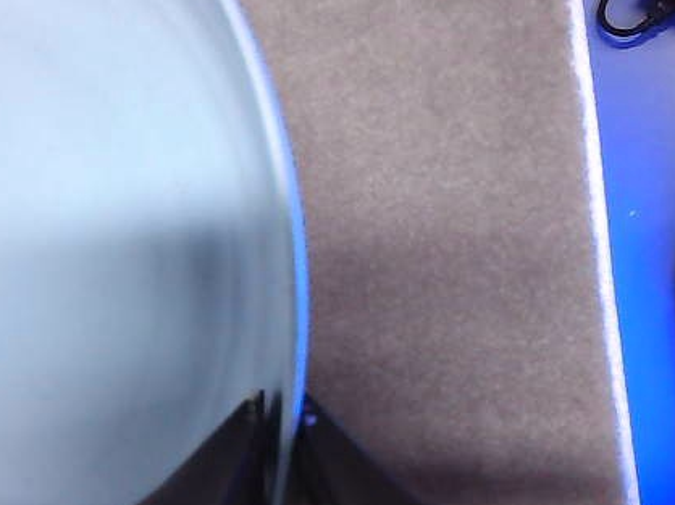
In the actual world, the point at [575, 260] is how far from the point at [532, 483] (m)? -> Roughly 0.07 meters
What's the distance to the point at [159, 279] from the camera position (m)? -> Roughly 0.16 meters
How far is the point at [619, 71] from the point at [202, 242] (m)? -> Roughly 0.88 meters
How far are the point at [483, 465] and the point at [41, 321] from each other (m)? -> Roughly 0.13 meters
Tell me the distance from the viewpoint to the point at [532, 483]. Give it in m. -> Roughly 0.22 meters
